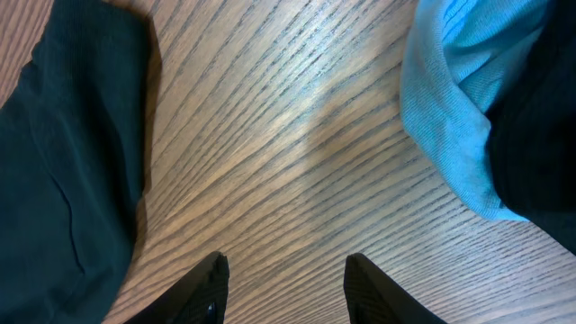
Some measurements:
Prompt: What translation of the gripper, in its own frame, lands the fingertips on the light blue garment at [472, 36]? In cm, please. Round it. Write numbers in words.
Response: Right: seven centimetres, up: seven centimetres and forward: four centimetres

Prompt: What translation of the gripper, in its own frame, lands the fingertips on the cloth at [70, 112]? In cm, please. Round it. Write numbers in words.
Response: Left: fourteen centimetres, up: two centimetres and forward: eleven centimetres

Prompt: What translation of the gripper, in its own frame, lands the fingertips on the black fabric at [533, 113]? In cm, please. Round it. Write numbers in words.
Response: Right: nine centimetres, up: four centimetres and forward: three centimetres

